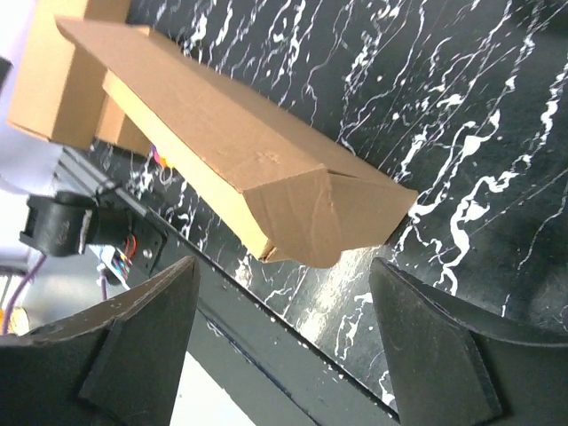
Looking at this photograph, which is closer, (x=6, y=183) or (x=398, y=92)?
(x=398, y=92)

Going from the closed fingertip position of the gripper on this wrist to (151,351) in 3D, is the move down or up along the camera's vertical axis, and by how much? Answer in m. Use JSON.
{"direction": "down", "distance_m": 0.018}

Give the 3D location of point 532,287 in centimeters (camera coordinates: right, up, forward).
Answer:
(20.1, -5.8, 28.1)

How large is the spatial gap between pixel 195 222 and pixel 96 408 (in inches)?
17.35

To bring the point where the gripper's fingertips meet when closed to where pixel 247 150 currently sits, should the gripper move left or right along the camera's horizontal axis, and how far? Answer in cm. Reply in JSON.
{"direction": "left", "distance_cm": 1.9}

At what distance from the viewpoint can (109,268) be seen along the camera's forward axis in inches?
23.64

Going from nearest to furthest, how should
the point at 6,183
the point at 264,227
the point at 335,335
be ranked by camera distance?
the point at 264,227
the point at 335,335
the point at 6,183

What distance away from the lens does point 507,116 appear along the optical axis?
305 mm

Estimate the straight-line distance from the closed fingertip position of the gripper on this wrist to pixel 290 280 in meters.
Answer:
0.262

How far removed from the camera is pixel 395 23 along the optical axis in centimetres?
37.0

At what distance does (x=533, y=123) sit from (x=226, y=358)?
1.354 feet

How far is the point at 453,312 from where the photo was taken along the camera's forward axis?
0.084 meters

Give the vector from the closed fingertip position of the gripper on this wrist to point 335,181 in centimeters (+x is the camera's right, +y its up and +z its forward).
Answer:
(2.9, 4.0, 5.3)

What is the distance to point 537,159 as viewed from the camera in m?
0.289

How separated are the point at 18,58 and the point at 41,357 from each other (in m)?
0.780

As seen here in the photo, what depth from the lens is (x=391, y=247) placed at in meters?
0.347

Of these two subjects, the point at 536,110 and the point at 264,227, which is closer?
the point at 264,227

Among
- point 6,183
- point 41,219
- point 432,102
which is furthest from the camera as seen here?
point 6,183

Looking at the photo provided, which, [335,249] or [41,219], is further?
[41,219]

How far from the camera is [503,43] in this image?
12.29 inches

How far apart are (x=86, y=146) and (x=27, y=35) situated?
237 mm

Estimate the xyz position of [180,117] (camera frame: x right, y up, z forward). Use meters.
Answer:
(-0.059, 0.055, 0.191)

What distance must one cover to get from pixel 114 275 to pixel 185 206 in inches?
8.00

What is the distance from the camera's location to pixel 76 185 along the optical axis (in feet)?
2.261

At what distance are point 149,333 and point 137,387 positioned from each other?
14mm

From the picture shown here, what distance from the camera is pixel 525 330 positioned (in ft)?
0.232

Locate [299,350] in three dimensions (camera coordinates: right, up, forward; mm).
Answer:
(13, -149, 387)
